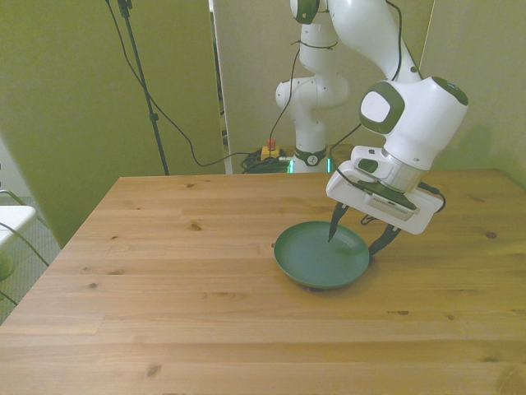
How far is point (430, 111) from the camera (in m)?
0.482
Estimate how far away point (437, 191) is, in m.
0.566
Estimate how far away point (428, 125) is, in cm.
48.7
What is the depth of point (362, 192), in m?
0.587
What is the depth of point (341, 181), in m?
0.586
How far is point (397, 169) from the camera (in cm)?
52.9
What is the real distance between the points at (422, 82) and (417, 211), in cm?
22.2
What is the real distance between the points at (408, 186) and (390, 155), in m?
0.061
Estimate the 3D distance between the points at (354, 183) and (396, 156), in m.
0.089
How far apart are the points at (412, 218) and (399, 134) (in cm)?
16.3
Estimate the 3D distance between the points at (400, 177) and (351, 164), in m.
0.083
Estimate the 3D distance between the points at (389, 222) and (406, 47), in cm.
36.3
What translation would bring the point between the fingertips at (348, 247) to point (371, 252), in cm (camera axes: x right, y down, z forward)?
4.3, 0.7, -2.2
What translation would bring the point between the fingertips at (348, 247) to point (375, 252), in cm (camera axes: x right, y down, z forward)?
4.9, 0.6, -2.4
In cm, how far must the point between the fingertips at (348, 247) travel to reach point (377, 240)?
6.3
